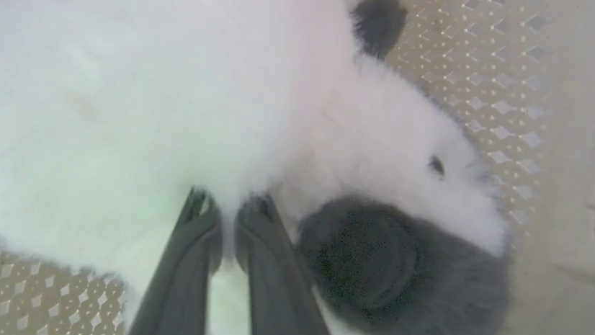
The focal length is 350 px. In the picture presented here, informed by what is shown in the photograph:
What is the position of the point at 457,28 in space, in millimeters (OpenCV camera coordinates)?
(86, -76, 204)

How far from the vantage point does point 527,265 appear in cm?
18.4

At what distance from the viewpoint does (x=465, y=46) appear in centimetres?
20.3

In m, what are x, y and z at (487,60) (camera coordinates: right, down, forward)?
(0.096, -0.055, 0.195)

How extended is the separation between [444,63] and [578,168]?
0.09 meters

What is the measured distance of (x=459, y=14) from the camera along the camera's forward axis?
19.7cm

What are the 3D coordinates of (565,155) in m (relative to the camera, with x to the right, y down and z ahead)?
(0.114, -0.006, 0.169)

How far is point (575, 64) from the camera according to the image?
157 millimetres

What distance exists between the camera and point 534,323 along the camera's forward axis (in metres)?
0.17

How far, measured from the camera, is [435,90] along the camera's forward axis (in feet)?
0.76

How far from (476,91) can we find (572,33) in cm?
5.6

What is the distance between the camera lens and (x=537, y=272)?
17.9 centimetres

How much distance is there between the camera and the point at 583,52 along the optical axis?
152mm

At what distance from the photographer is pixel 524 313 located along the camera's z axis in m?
0.18
